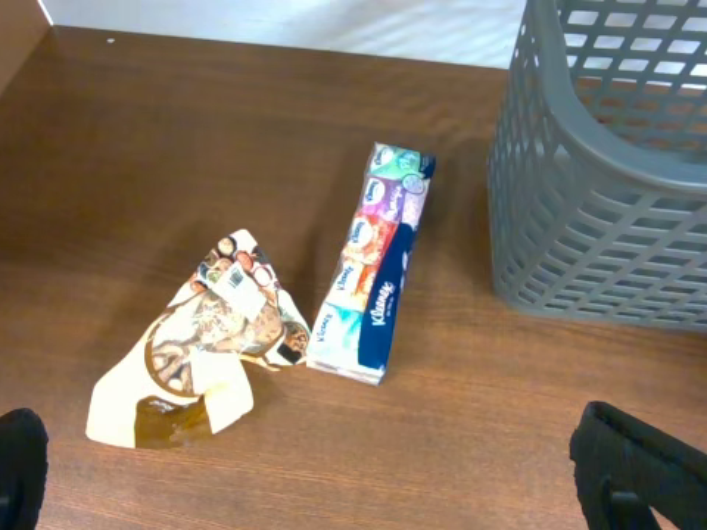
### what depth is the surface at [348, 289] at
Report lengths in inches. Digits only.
18.0

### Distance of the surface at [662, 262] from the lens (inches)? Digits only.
14.3

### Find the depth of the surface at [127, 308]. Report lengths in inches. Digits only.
19.7

